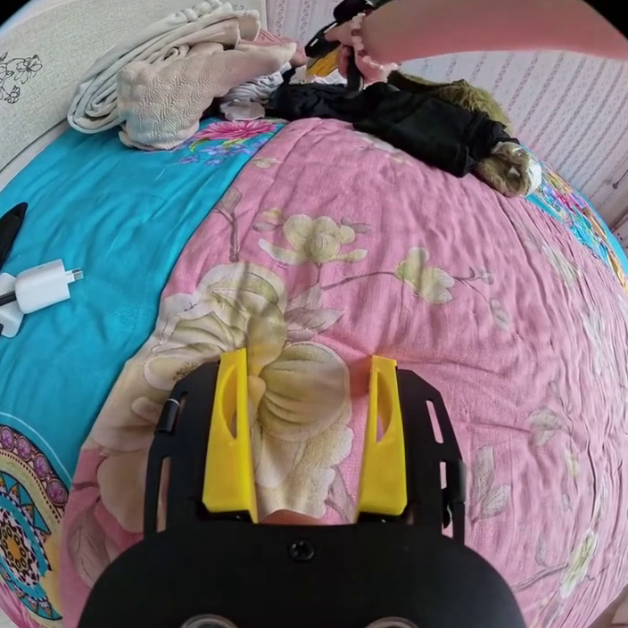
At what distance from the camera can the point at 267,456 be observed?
0.111 m

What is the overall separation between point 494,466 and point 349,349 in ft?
0.432

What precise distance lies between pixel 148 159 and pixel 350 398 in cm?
38.5

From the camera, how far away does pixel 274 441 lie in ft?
0.384

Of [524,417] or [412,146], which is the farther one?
[412,146]

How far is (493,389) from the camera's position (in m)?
0.153

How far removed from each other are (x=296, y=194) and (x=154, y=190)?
15.4 centimetres

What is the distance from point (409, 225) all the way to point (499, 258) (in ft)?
0.400

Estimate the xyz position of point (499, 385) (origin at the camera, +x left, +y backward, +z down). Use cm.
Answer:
(-14.2, -15.5, 4.9)

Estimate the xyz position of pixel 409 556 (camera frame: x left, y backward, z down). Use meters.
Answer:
(-0.022, -0.036, 0.053)

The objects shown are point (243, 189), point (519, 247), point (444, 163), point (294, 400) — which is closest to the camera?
point (294, 400)

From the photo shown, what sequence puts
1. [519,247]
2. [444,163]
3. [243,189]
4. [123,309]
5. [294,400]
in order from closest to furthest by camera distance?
[294,400] < [123,309] < [243,189] < [519,247] < [444,163]

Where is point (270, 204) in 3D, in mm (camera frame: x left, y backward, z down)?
(39, -221, -102)

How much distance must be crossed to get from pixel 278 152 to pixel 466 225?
0.242m

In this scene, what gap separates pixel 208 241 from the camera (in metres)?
0.190

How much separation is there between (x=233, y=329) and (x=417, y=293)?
0.460 feet

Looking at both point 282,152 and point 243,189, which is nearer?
point 243,189

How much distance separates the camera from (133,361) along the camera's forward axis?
13.2 centimetres

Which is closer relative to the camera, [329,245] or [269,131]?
[329,245]

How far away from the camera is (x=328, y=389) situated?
14.1cm

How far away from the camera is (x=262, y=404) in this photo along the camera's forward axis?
13.1 cm

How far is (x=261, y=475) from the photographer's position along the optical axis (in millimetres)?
104

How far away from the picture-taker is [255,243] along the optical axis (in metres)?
0.194
